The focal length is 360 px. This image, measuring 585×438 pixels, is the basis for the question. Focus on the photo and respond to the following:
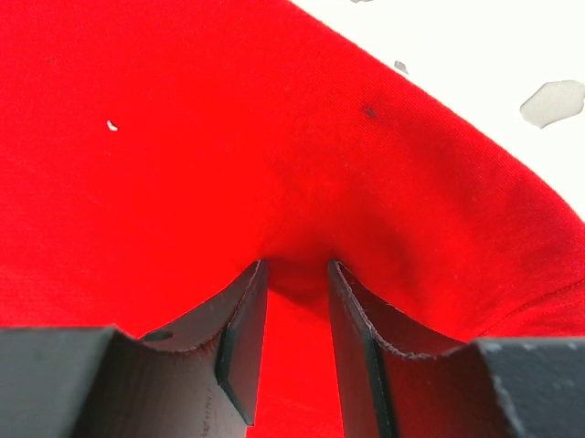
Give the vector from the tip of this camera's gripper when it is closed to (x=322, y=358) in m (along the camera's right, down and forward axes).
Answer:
(0.012, 0.044, 0.016)

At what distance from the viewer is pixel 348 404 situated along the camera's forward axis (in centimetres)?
8.8

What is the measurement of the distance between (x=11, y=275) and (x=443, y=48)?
0.651ft

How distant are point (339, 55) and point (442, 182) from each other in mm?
54

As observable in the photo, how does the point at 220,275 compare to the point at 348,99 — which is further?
the point at 220,275

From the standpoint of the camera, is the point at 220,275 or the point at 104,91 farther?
the point at 220,275

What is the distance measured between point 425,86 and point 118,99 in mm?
102

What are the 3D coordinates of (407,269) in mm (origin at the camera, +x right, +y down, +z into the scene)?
(42, 17, 139)

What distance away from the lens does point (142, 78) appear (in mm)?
118

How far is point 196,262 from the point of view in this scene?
150mm

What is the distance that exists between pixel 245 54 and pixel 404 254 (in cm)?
8.9

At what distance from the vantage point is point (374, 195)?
0.416ft

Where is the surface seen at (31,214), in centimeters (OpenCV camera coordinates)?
(-11.1, -0.4, 14.7)

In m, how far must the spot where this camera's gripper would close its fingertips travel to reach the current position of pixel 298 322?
0.026

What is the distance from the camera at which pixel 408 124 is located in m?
0.116

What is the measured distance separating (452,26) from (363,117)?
36mm

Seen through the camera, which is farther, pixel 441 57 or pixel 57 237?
pixel 57 237

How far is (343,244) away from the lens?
0.451ft

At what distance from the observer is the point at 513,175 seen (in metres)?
0.118

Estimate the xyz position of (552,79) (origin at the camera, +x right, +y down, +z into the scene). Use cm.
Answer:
(7.8, -4.5, 11.0)

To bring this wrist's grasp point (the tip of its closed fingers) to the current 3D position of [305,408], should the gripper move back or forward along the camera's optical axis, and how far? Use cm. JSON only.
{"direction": "forward", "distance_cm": 3.2}

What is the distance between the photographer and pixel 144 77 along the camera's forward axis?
0.386ft

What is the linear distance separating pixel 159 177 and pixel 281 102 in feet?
0.178

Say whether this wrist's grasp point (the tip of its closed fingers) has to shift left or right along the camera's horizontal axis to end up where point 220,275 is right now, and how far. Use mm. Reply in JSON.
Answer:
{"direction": "left", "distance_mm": 32}

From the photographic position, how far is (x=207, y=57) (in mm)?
113
